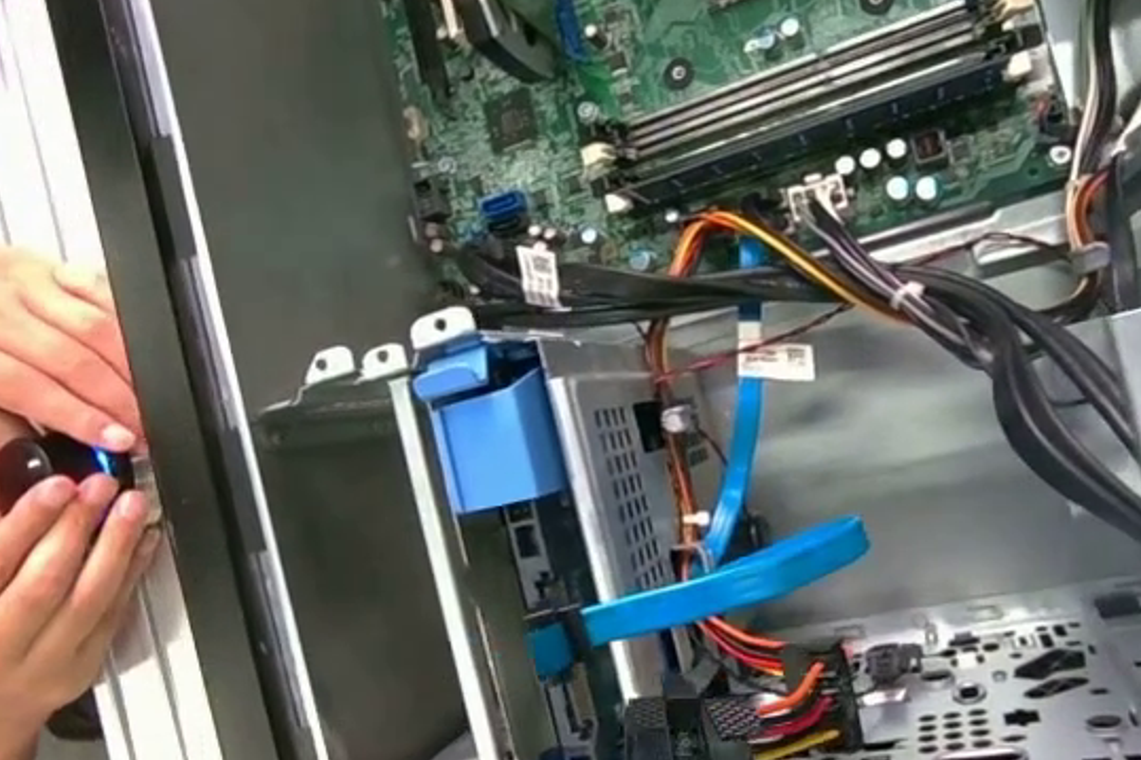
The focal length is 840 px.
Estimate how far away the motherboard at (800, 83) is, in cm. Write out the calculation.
Physical size ≈ 25.7 cm
Edge pixels: (401, 83), (1055, 83)
Size in the image = 1055 − 401 = 654 px
Depth = focal length × physical size / size in the image = 840 × 25.7 / 654 = 33.0 cm
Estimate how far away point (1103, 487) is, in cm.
18.5
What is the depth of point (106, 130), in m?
0.210
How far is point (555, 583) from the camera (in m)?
0.201
